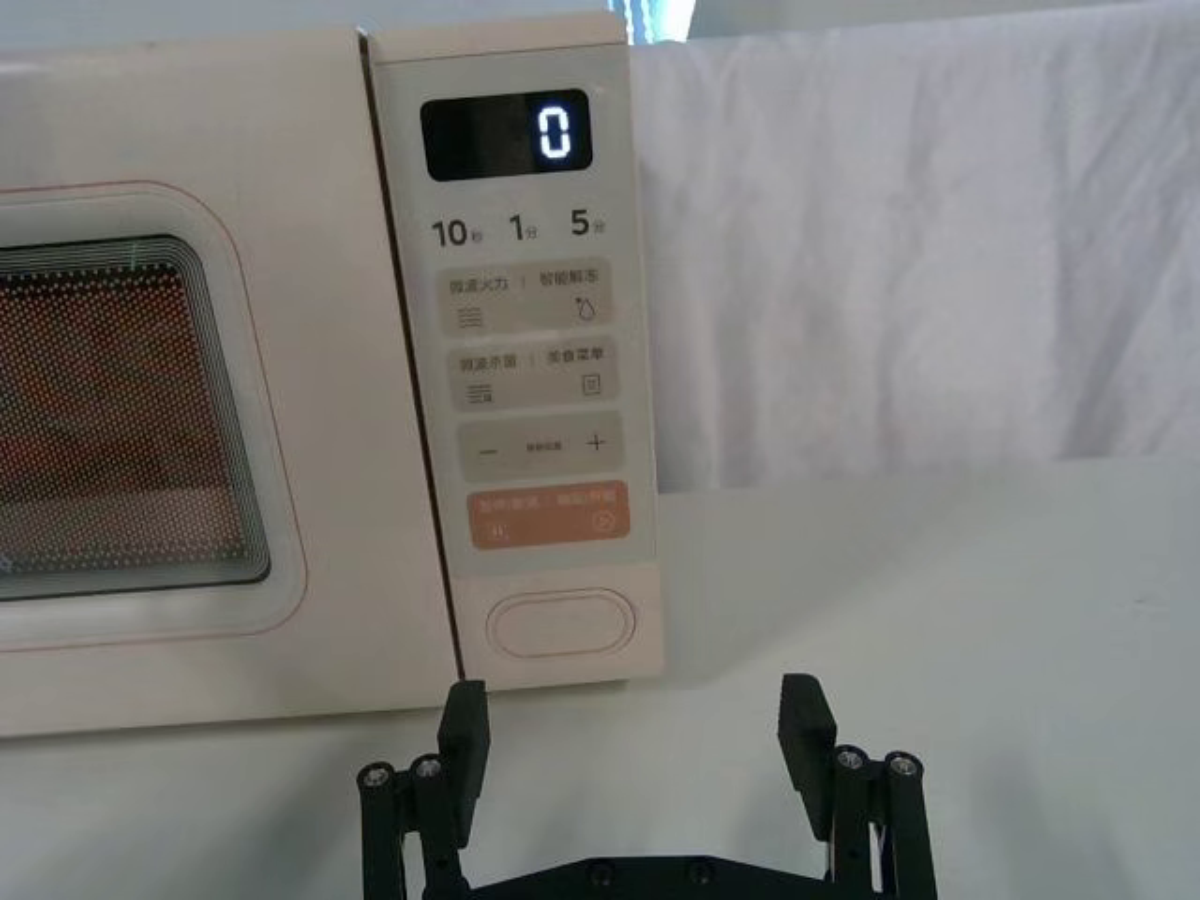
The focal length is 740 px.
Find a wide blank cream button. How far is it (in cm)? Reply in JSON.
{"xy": [565, 625], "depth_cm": 28.5}
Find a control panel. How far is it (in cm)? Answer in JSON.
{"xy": [535, 302], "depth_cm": 24.5}
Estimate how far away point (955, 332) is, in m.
0.567
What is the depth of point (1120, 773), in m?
0.253
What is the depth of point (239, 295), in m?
0.242
